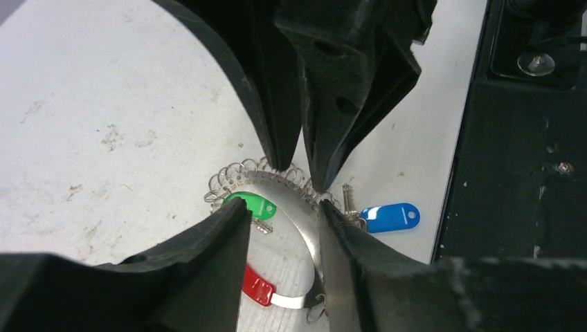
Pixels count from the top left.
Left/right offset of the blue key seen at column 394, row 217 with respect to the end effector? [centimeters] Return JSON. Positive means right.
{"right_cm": 8.8}
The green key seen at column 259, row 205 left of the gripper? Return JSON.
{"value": true}
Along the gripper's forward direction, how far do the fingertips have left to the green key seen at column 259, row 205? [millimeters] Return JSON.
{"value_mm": 65}
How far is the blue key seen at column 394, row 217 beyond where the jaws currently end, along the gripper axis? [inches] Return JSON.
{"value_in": 1.7}
